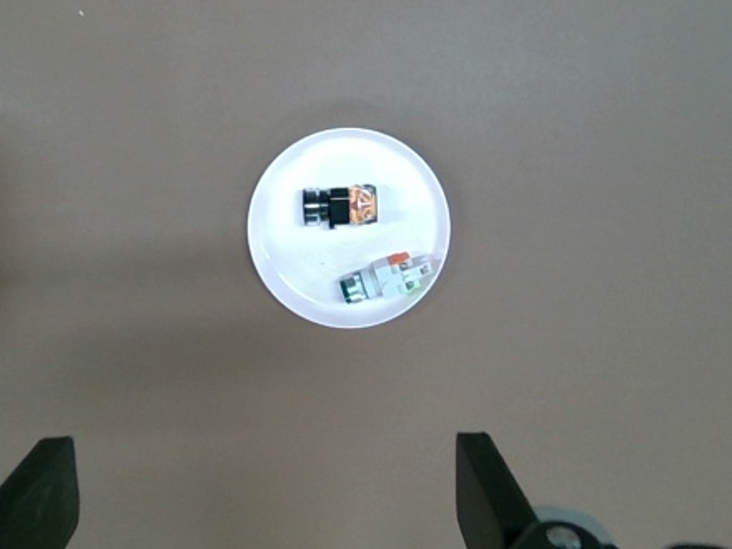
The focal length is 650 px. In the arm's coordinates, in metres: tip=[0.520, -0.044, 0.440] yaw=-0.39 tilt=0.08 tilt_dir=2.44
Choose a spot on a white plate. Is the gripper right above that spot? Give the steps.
White plate: at (301, 260)
Spot straight below the gripper: (330, 233)
Error right in the picture ≈ -0.027 m
Error up in the picture ≈ -0.025 m
Picture right, in the arm's axes = (cos(yaw), sin(yaw)) = (cos(-0.39), sin(-0.39)) = (0.925, -0.380)
Picture up, in the arm's axes = (-sin(yaw), cos(yaw)) = (0.380, 0.925)
Move = error right × picture right + error up × picture up = -0.027 × (0.925, -0.380) + (-0.025) × (0.380, 0.925) = (-0.034, -0.013) m
Goal = tip + move = (0.520, -0.044) + (-0.034, -0.013) = (0.486, -0.057) m
Length of the move = √((-0.034)² + (-0.013)²) = 0.036 m
Lined up (within 0.02 m)? 0.036 ≥ 0.02, so no
